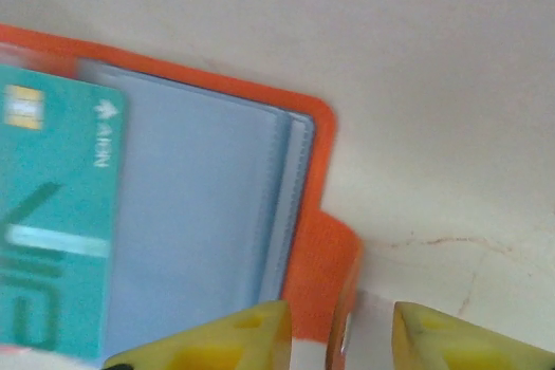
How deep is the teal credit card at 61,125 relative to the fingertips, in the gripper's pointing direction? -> Around 3.8 centimetres forward.
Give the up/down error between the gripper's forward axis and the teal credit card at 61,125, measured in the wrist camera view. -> Go 3.3 centimetres up.
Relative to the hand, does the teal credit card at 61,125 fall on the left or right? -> I'd say left.
